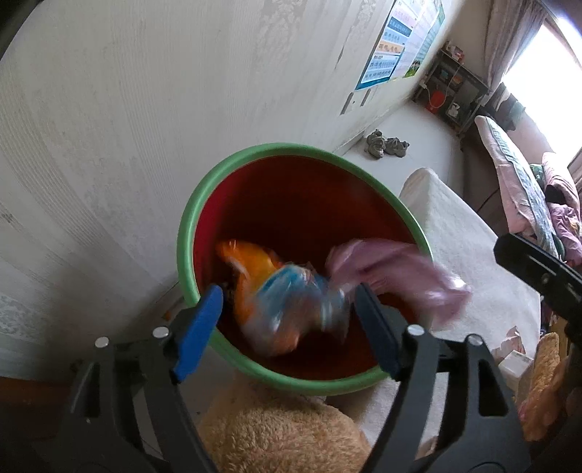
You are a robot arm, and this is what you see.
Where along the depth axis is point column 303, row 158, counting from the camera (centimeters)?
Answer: about 24.7 cm
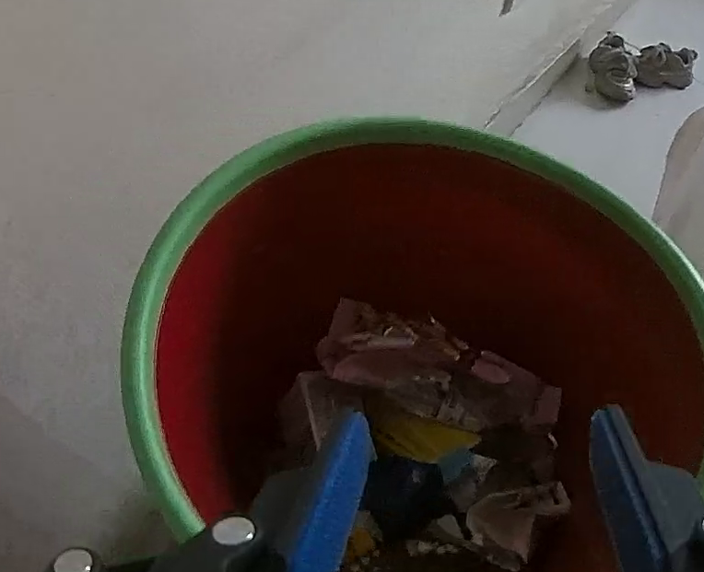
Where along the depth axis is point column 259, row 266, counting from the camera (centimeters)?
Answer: about 29.0 cm
